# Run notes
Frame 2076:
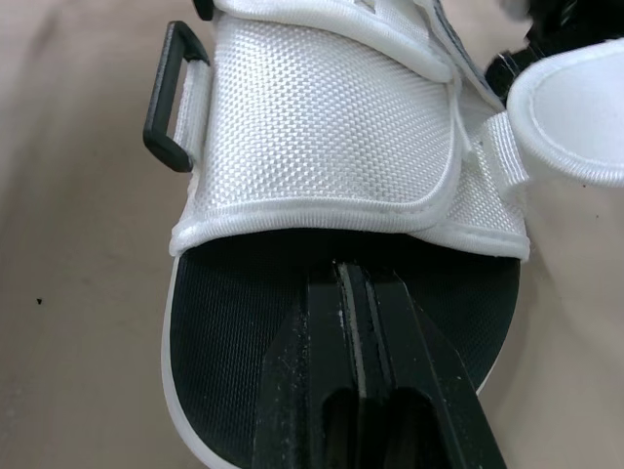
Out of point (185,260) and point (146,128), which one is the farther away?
Point (185,260)

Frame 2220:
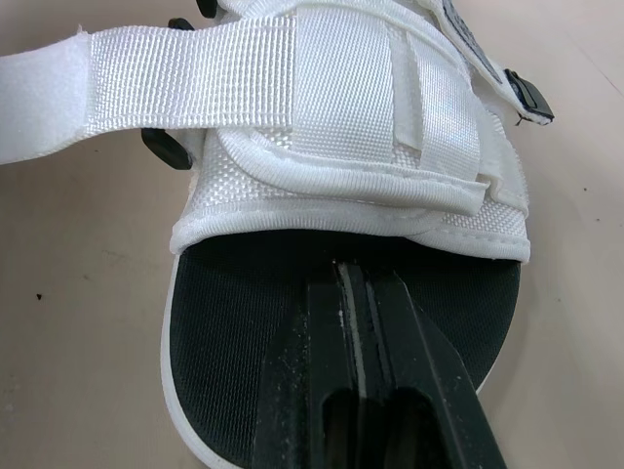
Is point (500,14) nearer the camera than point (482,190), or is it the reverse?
Point (482,190)

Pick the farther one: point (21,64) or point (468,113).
Point (468,113)

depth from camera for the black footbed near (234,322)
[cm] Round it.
9 cm

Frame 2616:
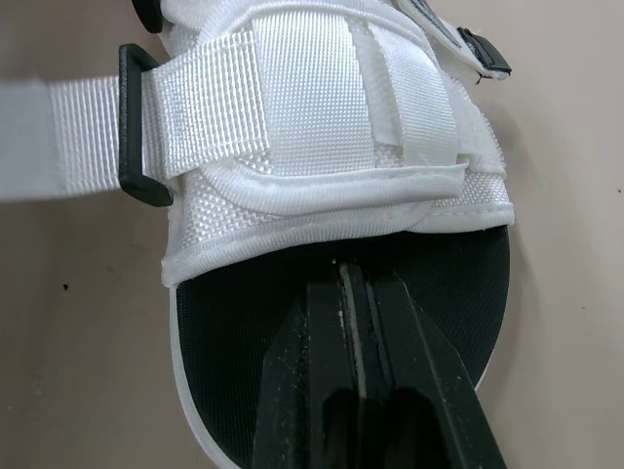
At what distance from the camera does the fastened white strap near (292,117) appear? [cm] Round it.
8 cm

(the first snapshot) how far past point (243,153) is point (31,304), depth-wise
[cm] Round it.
2 cm

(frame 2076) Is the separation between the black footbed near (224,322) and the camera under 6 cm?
No

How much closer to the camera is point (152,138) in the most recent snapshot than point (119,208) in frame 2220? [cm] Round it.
3 cm

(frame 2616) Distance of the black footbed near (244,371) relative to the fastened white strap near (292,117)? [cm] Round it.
6 cm

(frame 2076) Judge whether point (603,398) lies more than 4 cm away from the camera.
Yes

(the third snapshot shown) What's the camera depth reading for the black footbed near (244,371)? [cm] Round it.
9 cm

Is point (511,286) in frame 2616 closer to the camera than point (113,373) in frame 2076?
No

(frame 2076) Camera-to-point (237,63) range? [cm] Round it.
9 cm

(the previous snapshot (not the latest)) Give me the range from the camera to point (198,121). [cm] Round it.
8 cm

